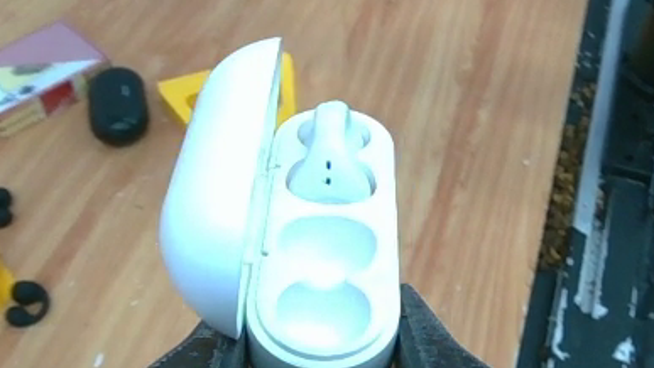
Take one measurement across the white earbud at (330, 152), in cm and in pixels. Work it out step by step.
Actual size ~ 1.9 cm
Endpoints: (330, 102), (330, 203)
Size in pixels = 203 - 102 = 101 px
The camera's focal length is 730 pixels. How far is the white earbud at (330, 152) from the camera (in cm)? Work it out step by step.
Distance = focal length * actual size / size in pixels = 730 * 1.9 / 101 = 13.7 cm
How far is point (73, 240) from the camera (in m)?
0.439
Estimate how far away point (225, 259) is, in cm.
10.4
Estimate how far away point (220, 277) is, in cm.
10.4
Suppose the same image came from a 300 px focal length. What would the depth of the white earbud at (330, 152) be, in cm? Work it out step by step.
Distance = focal length * actual size / size in pixels = 300 * 1.9 / 101 = 5.6 cm
